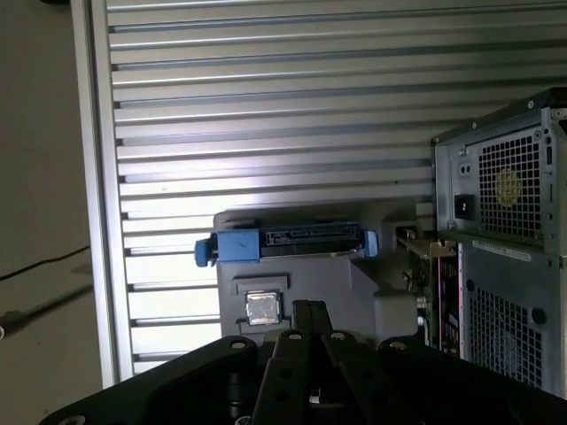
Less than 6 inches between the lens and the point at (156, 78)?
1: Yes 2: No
2
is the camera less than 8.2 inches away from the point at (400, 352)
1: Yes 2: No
1
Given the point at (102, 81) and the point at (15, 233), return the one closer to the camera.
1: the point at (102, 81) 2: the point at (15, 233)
1
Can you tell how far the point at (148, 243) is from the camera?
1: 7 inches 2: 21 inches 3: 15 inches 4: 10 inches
3
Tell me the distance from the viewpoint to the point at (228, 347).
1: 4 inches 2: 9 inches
1
